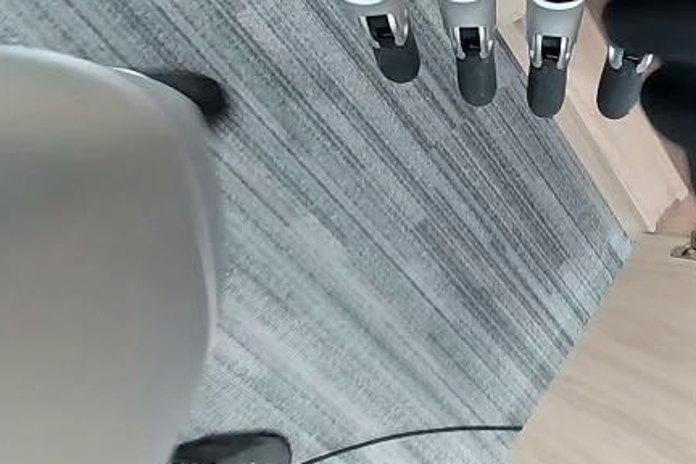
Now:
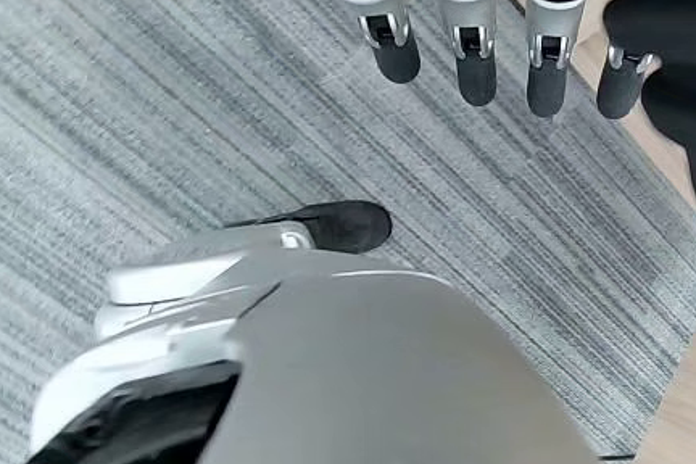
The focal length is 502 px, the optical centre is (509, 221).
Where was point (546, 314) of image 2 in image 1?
[454, 285]
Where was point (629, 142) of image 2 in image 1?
[553, 128]
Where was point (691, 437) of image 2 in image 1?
[577, 411]
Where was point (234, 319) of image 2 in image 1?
moved
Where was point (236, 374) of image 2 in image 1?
moved
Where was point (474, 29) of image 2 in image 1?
on the gripper
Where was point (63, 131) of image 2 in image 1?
out of view
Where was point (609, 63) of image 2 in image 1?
on the gripper
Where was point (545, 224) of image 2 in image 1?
[462, 196]
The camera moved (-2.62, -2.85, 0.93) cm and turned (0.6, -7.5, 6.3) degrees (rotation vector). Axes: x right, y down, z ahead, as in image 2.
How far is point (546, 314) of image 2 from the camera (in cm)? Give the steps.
In image 1: (454, 285)
Lens distortion: small
With the camera's turn undone = (454, 285) rotated by (-0.6, 7.5, -6.3) degrees = (527, 292)
Parallax in y = 292 - 314 = -22 px
Pixels from centre = 292 - 221 = 71 px
Depth = (focal length * move down - pixels from centre * move ahead) / parallax = (502 * (-2.85) - 71 * 0.93) / (-22) = (-1430.7 - 66.03) / (-22) = -1496.73 / (-22) = 68.0 cm
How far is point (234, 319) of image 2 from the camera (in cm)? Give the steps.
In image 1: it moved, so can't triangulate
Estimated depth: about 10.6 cm
